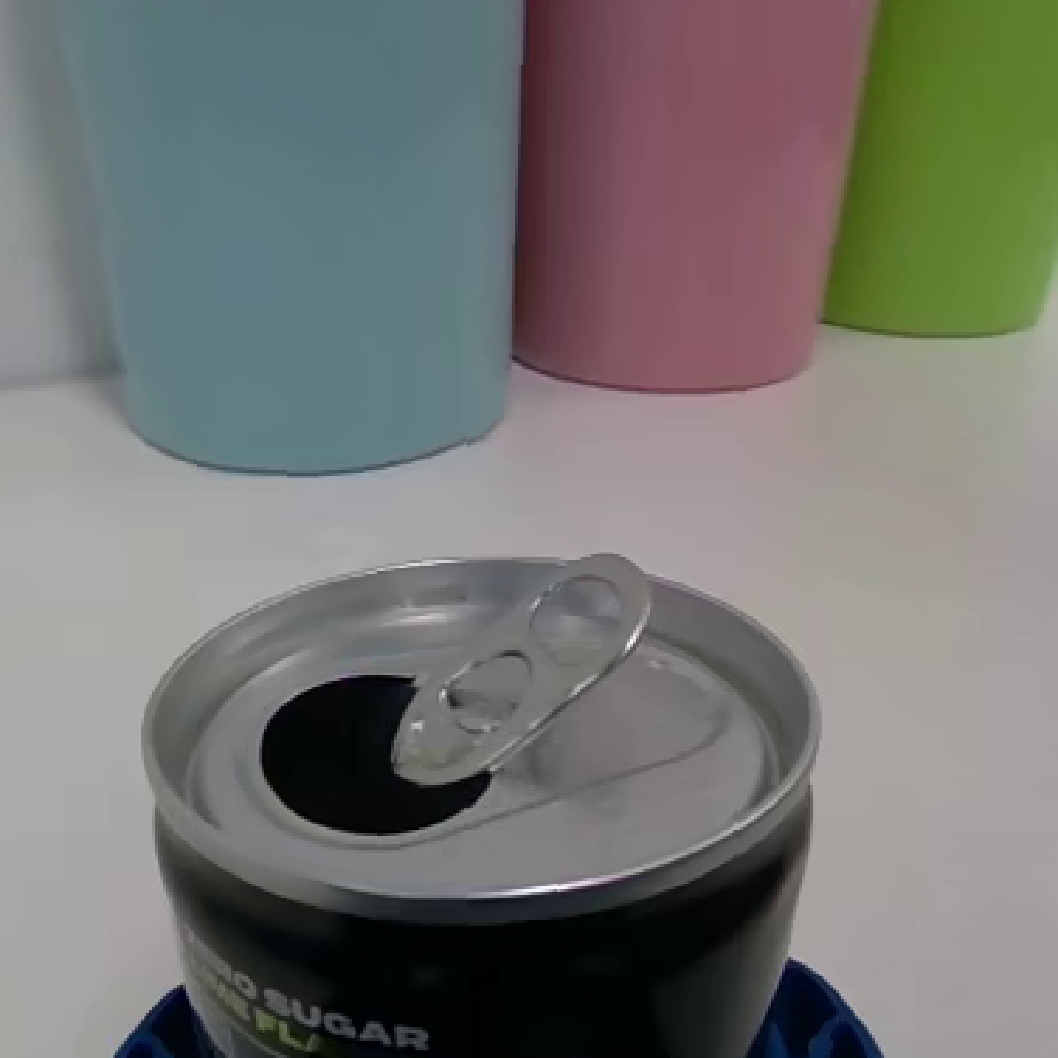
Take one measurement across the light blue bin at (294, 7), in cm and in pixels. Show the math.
Actual span ≈ 14.1 cm
Edges: (80, 88), (519, 88)
Span in the image = 519 − 80 = 439 px
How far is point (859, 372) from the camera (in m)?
0.50
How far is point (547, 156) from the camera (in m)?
0.43
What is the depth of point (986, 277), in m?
0.53
